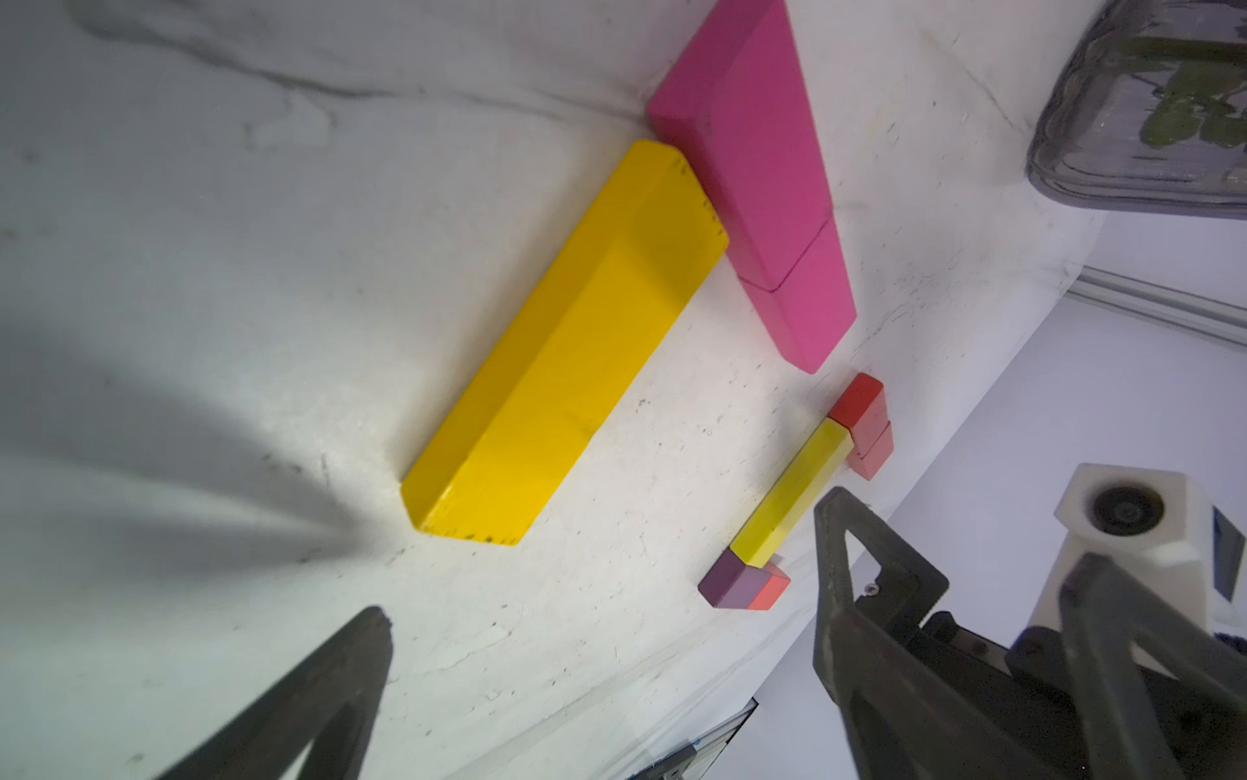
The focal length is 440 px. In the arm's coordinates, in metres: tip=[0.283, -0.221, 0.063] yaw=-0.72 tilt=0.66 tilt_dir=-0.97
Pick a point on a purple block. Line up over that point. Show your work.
Purple block: pixel (734, 583)
Going straight down, the gripper lands at: (519, 497)
Gap right in the picture ≈ 0.106 m
Gap up in the picture ≈ -0.127 m
Picture right, in the arm's axes = (cos(yaw), sin(yaw)) = (cos(-0.72), sin(-0.72)) = (0.752, -0.659)
Picture up, in the arm's axes = (-sin(yaw), cos(yaw)) = (0.659, 0.752)
Move = gap right × picture right + gap up × picture up = 0.106 × (0.752, -0.659) + (-0.127) × (0.659, 0.752) = (-0.004, -0.165) m
Target = tip + move = (0.283, -0.221) + (-0.004, -0.165) = (0.279, -0.386) m
Distance to move = √((-0.004)² + (-0.165)²) = 0.165 m
Lined up to begin with (within 0.02 m)? 0.165 ≥ 0.02, so no
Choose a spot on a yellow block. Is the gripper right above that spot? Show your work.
Yellow block: pixel (643, 250)
Going straight down, the gripper lands at: (519, 497)
Gap right in the picture ≈ 0.029 m
Gap up in the picture ≈ 0.065 m
Picture right, in the arm's axes = (cos(yaw), sin(yaw)) = (cos(-0.72), sin(-0.72)) = (0.752, -0.659)
Picture up, in the arm's axes = (-sin(yaw), cos(yaw)) = (0.659, 0.752)
Move = gap right × picture right + gap up × picture up = 0.029 × (0.752, -0.659) + 0.065 × (0.659, 0.752) = (0.065, 0.030) m
Target = tip + move = (0.283, -0.221) + (0.065, 0.030) = (0.348, -0.191) m
Distance to move = √(0.065² + 0.030²) = 0.072 m
Lined up (within 0.02 m)? 0.072 ≥ 0.02, so no
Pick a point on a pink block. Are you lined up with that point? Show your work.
Pink block: pixel (729, 106)
Going straight down, the gripper lands at: (519, 497)
Gap right in the picture ≈ 0.048 m
Gap up in the picture ≈ 0.089 m
Picture right, in the arm's axes = (cos(yaw), sin(yaw)) = (cos(-0.72), sin(-0.72)) = (0.752, -0.659)
Picture up, in the arm's axes = (-sin(yaw), cos(yaw)) = (0.659, 0.752)
Move = gap right × picture right + gap up × picture up = 0.048 × (0.752, -0.659) + 0.089 × (0.659, 0.752) = (0.095, 0.035) m
Target = tip + move = (0.283, -0.221) + (0.095, 0.035) = (0.378, -0.186) m
Distance to move = √(0.095² + 0.035²) = 0.101 m
Lined up (within 0.02 m)? 0.101 ≥ 0.02, so no
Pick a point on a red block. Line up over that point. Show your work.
Red block: pixel (859, 410)
Going straight down, the gripper lands at: (519, 497)
Gap right in the picture ≈ 0.189 m
Gap up in the picture ≈ -0.051 m (as if seen from straight overhead; perspective puts the point's pixel above the landing spot)
Picture right, in the arm's axes = (cos(yaw), sin(yaw)) = (cos(-0.72), sin(-0.72)) = (0.752, -0.659)
Picture up, in the arm's axes = (-sin(yaw), cos(yaw)) = (0.659, 0.752)
Move = gap right × picture right + gap up × picture up = 0.189 × (0.752, -0.659) + (-0.051) × (0.659, 0.752) = (0.109, -0.163) m
Target = tip + move = (0.283, -0.221) + (0.109, -0.163) = (0.392, -0.384) m
Distance to move = √(0.109² + (-0.163)²) = 0.196 m
Lined up to begin with (within 0.02 m)? 0.196 ≥ 0.02, so no
